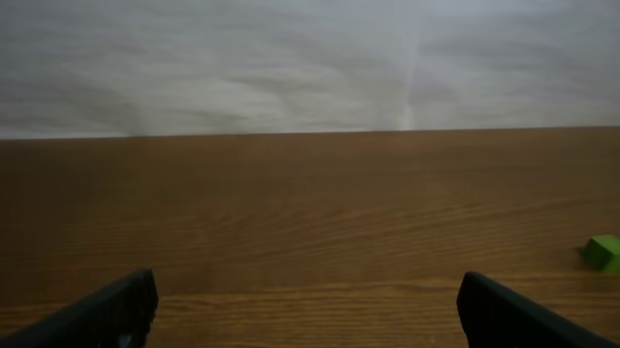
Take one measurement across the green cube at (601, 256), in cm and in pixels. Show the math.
True size ≈ 3.6 cm
Edge pixels: (601, 236), (601, 271)
Apparent size = 271 - 236 = 35 px
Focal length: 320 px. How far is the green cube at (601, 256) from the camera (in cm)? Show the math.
Distance = focal length * true size / apparent size = 320 * 3.6 / 35 = 32.9 cm
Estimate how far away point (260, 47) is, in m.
0.559
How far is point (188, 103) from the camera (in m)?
0.603
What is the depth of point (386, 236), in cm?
37.4
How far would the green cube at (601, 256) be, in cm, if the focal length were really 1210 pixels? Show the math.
Distance = focal length * true size / apparent size = 1210 * 3.6 / 35 = 124.5 cm
